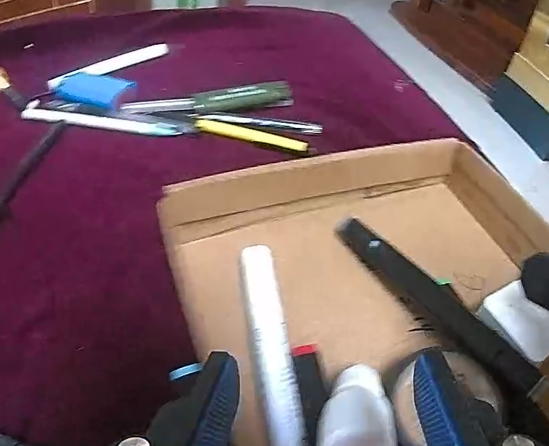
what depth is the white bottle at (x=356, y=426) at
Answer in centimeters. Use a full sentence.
The camera sees the white bottle at (x=356, y=426) at a depth of 14.3 cm.
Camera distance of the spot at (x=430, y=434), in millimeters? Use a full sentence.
The spot at (x=430, y=434) has a depth from the camera of 91 mm.
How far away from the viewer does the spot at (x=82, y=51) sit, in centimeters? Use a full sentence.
The spot at (x=82, y=51) is at a depth of 42.3 cm.
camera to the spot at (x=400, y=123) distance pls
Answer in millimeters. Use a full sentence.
The spot at (x=400, y=123) has a depth from the camera of 374 mm.
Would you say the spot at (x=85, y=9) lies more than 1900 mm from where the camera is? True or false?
false
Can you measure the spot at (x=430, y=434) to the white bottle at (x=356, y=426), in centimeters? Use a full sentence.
The direct distance between the spot at (x=430, y=434) and the white bottle at (x=356, y=426) works out to 5.7 cm.
